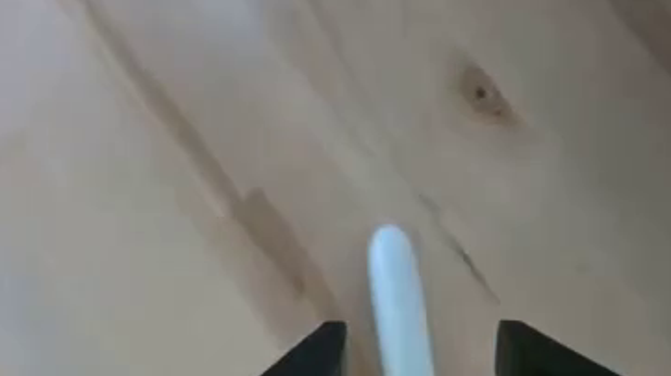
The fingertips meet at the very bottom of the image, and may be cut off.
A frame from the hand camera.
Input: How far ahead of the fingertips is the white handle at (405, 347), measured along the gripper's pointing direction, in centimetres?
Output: I'd say 4.0 cm.
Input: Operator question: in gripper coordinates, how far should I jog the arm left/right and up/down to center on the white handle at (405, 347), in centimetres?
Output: Move the gripper 0.4 cm left and 2.1 cm down.
